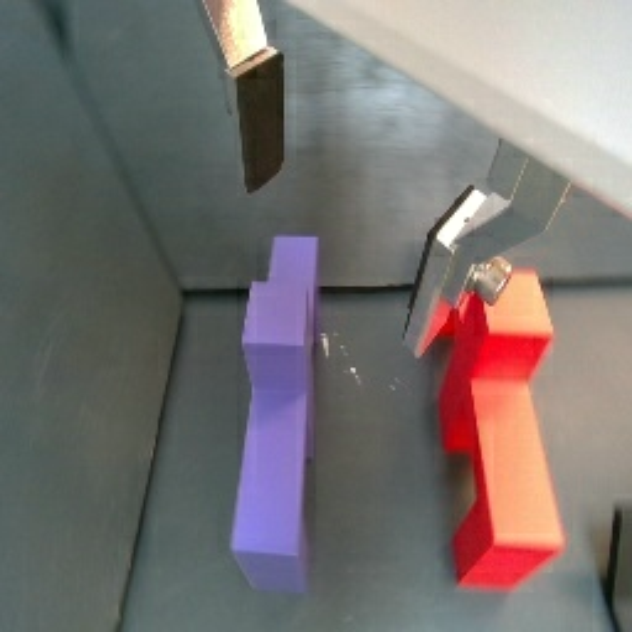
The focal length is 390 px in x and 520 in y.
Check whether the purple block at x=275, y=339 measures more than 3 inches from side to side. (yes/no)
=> no
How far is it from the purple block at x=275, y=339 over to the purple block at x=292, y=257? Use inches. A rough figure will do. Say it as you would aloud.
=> three inches
